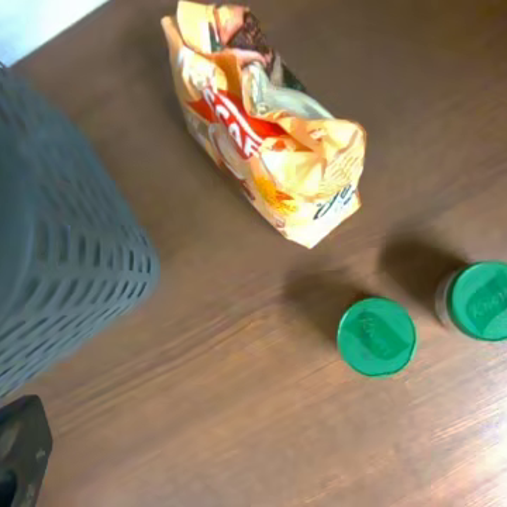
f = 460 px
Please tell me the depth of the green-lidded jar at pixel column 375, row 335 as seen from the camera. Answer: approx. 37.9cm
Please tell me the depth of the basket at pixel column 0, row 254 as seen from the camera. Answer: approx. 21.5cm
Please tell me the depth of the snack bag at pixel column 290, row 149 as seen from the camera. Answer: approx. 31.9cm
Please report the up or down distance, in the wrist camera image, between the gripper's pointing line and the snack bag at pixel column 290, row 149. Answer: 0.3cm up
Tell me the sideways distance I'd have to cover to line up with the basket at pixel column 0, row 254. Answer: 13.9cm left
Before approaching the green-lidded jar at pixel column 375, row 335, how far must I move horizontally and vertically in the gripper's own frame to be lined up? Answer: 6.8cm right / 14.9cm down
